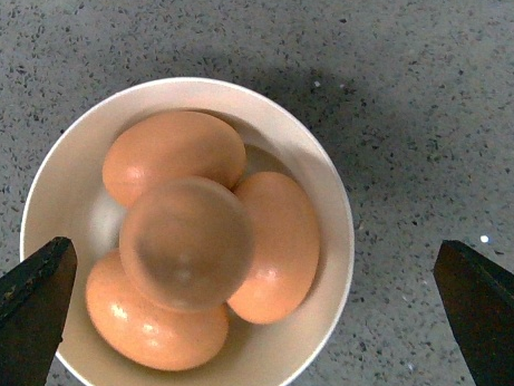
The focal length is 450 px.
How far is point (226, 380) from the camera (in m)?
0.156
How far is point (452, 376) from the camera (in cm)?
18.6
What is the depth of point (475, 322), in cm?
8.6
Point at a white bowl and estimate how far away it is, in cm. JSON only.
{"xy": [69, 203], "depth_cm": 17.5}
